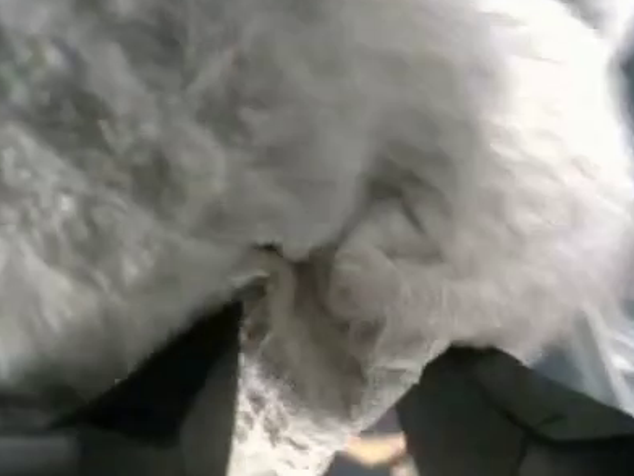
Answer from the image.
**how much deeper in the frame is pixel (x=83, y=117) than pixel (x=594, y=471)
Round it.**
3 cm

**Straight-line distance, pixel (x=544, y=93) to the towel seen at (x=304, y=342)? Round it.**
7 cm

**For this image, determine the depth of the towel seen at (x=304, y=342). Round it.**
9 cm

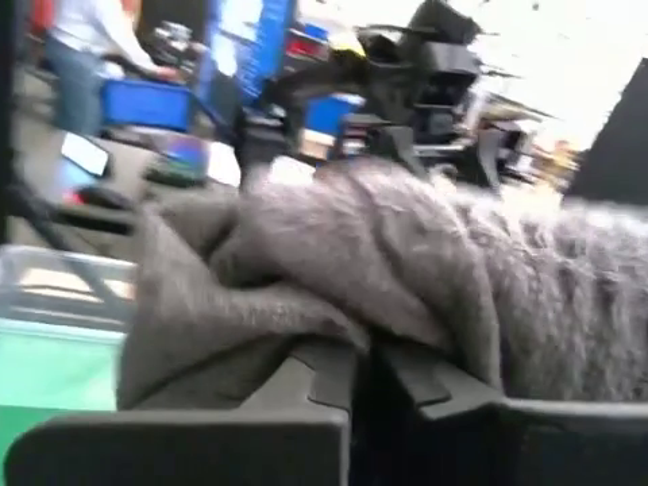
**how much deeper in the frame is pixel (x=416, y=33) than pixel (x=331, y=313)
Round it.**
35 cm

**Straight-line distance, pixel (x=30, y=313) to the dark grey towel seen at (x=319, y=317)? Round it.**
75 cm

**For this image, determine the depth of the dark grey towel seen at (x=319, y=317). Round it.**
9 cm

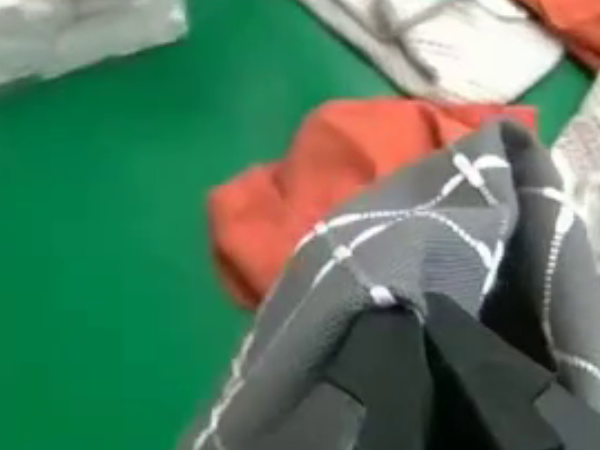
**Straight-line distance, pixel (x=157, y=377) to pixel (x=179, y=261)? Round it.**
8 cm

**For this image, determine the depth of pixel (x=157, y=377). Round it.**
47 cm

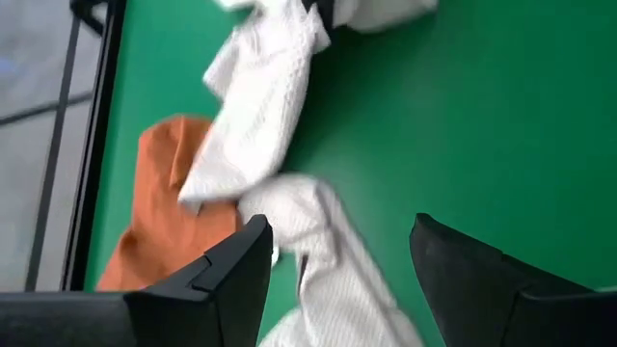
**Straight-line distance, pixel (x=216, y=18) to the white towel seen at (x=318, y=231)? Round it.**
40 cm

**For this image, determine the depth of the white towel seen at (x=318, y=231). Round it.**
32 cm

